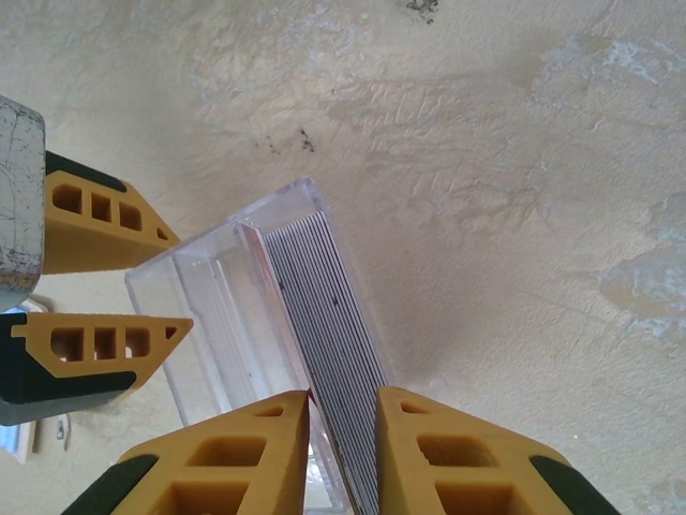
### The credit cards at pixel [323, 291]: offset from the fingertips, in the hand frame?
0.5 cm left / 1.6 cm up / 2.2 cm forward.

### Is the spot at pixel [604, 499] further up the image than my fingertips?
No.

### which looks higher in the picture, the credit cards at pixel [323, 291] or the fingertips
The credit cards at pixel [323, 291].

